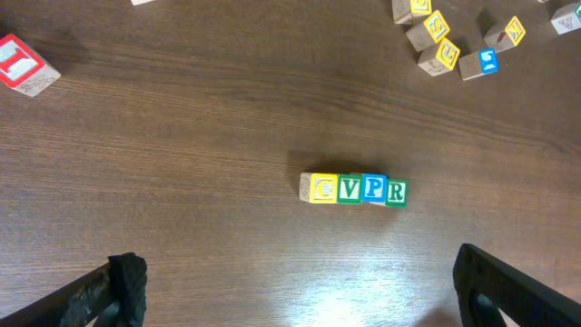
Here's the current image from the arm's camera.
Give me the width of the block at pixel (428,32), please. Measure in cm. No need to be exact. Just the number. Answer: 3
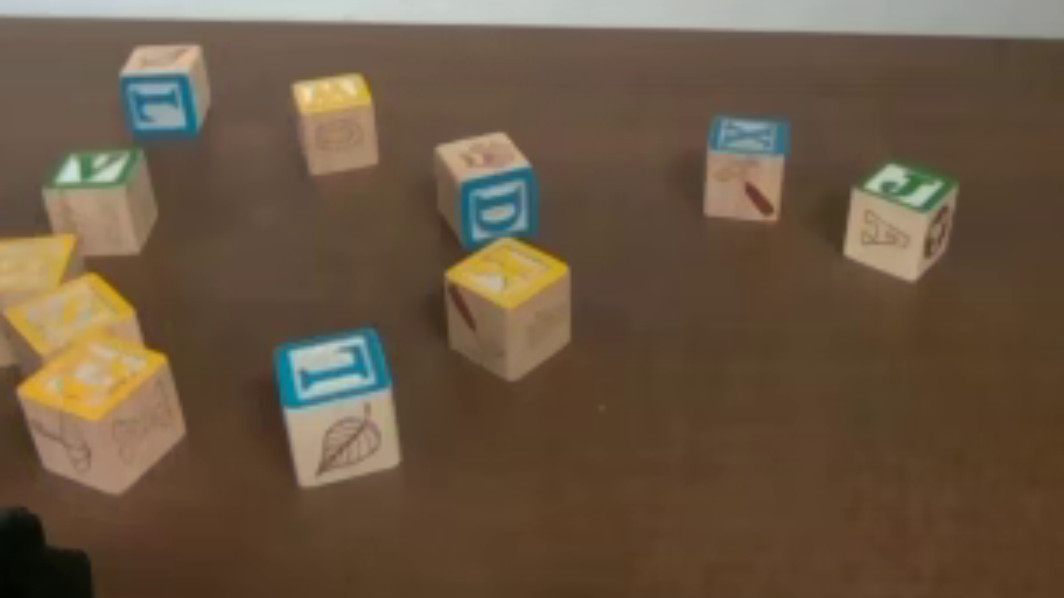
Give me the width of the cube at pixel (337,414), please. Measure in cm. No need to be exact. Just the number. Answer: 3
